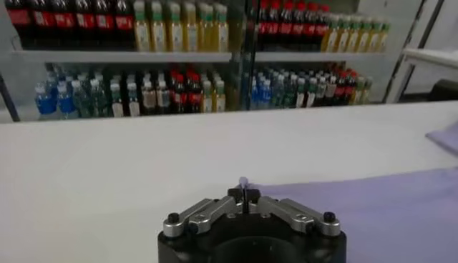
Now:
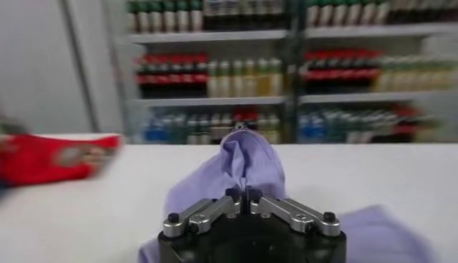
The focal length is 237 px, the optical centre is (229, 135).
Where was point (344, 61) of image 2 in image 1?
[295, 14]
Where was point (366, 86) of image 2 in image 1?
[316, 45]
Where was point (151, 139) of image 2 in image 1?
[50, 112]
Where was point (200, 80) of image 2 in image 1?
[121, 25]
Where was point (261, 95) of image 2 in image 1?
[206, 50]
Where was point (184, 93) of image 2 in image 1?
[99, 44]
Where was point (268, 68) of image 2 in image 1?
[213, 16]
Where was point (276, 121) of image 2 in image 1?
[222, 83]
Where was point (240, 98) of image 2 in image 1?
[179, 53]
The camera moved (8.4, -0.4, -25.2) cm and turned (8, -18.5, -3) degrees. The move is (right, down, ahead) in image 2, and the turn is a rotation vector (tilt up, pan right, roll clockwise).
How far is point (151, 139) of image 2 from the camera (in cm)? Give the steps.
Match in image 1: (50, 112)
Lens distortion: small
Without the rotation = (50, 112) rotated by (-8, 18.5, 3) degrees = (150, 140)
Shift in x = 150 − 151 = -1 px, too small to triangulate
Depth ≈ 149.0 cm
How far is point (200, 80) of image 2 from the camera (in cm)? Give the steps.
Match in image 1: (121, 25)
Lens distortion: small
Without the rotation = (121, 25) rotated by (-8, 18.5, 3) degrees = (211, 67)
Shift in y = 67 − 80 = -13 px
Pixels from centre = 67 − 135 = -68 px
Depth = (focal length × move down − pixels from centre × move ahead) / shift = (237 × (-0.4) − (-68) × (-25.2)) / (-13) = (-94.8 − 1713.6) / (-13) = -1808.4 / (-13) = 139.1 cm
